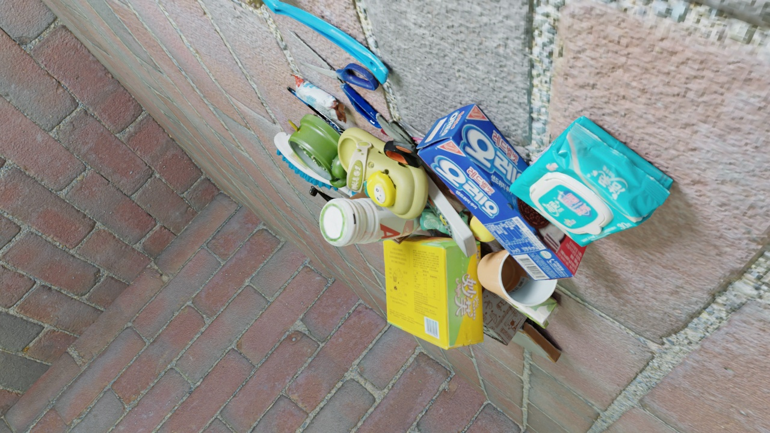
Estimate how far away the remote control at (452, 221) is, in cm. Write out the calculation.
Edges: (427, 178), (475, 254)
Physical size across the line of sight ~ 12.2 cm
Size in the image = sqrt((475 - 427)**2 + (254 - 178)**2) = 90 px
Focal length ~ 550 px
Distance = focal length * physical size / size in the image = 550 * 12.2 / 90 = 74.6 cm
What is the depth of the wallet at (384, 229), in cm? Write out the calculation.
Edges: (349, 198), (406, 237)
Physical size across the line of sight ~ 11.7 cm
Size in the image = sqrt((406 - 349)**2 + (237 - 198)**2) = 69 px
Distance = focal length * physical size / size in the image = 550 * 11.7 / 69 = 93.3 cm
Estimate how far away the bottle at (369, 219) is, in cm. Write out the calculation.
Edges: (319, 229), (416, 218)
Physical size across the line of sight ~ 14.7 cm
Size in the image = sqrt((416 - 319)**2 + (229 - 218)**2) = 98 px
Distance = focal length * physical size / size in the image = 550 * 14.7 / 98 = 82.5 cm
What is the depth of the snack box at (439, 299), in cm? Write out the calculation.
Edges: (436, 236), (436, 346)
Physical size across the line of sight ~ 17.9 cm
Size in the image = 346 - 236 = 110 px
Distance = focal length * physical size / size in the image = 550 * 17.9 / 110 = 89.5 cm
